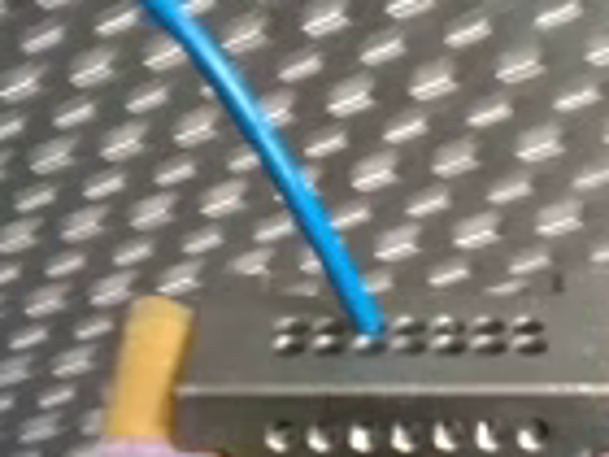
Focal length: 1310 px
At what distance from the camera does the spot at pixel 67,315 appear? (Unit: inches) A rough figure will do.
14
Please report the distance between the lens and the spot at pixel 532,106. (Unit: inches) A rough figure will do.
11
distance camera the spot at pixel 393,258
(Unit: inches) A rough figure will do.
13
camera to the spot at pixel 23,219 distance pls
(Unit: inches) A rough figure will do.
14
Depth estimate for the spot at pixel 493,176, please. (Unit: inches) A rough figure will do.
12
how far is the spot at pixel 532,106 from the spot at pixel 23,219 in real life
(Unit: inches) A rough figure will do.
5
